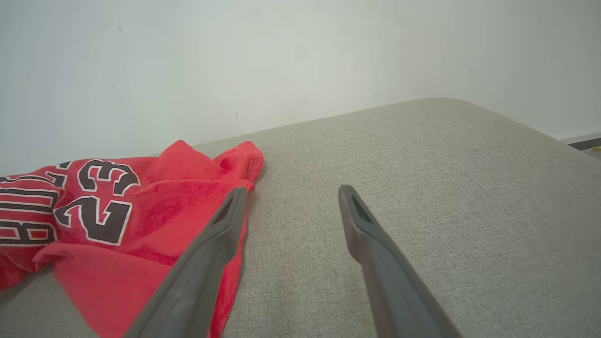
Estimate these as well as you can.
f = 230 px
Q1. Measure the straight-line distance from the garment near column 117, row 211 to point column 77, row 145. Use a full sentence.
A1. The garment near column 117, row 211 and point column 77, row 145 are 628 mm apart.

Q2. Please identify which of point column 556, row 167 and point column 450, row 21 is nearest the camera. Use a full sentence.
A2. Between point column 556, row 167 and point column 450, row 21, the one that comes first in depth is point column 556, row 167.

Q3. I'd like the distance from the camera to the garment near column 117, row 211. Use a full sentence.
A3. The z-distance from the camera to the garment near column 117, row 211 is 228 mm.

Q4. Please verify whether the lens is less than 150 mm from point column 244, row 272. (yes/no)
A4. No

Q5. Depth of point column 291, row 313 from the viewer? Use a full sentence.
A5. Along the camera's viewing axis, point column 291, row 313 is 162 mm out.

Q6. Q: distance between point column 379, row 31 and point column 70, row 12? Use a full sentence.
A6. Point column 379, row 31 and point column 70, row 12 are 692 mm apart.

